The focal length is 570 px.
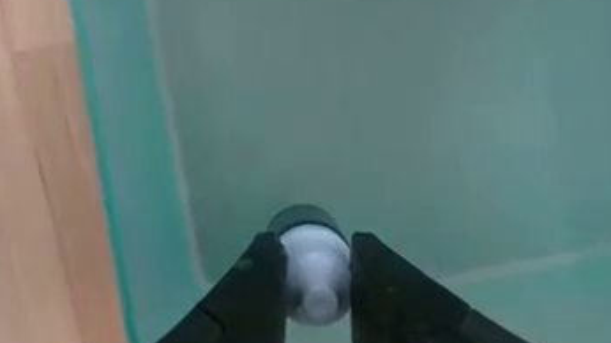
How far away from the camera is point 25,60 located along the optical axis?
141 millimetres

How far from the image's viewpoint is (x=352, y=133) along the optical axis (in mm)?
156

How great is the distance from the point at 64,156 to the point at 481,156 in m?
0.112

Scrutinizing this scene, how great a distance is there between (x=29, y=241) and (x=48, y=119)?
32 millimetres

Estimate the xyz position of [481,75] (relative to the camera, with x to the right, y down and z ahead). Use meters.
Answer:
(0.048, -0.026, 0.162)

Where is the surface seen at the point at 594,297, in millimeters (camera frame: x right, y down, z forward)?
(83, 37, 171)

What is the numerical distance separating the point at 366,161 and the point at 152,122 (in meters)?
0.058

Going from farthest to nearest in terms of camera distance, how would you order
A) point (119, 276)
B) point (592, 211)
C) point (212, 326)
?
1. point (592, 211)
2. point (119, 276)
3. point (212, 326)

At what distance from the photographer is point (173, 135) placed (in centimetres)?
14.8

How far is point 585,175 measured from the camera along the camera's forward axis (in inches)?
6.65

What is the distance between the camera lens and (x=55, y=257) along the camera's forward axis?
0.473ft

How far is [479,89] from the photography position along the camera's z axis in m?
0.162

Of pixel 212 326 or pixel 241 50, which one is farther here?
pixel 241 50

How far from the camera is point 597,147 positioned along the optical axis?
16.9cm

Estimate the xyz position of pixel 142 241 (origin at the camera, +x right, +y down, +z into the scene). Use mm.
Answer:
(-43, 18, 148)

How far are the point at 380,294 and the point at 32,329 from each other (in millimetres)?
105

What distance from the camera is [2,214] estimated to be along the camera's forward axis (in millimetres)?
141

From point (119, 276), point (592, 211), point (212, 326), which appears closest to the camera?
point (212, 326)

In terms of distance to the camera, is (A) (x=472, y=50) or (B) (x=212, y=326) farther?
(A) (x=472, y=50)

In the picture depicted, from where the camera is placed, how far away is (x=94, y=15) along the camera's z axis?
0.143 metres

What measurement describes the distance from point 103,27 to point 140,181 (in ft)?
0.132
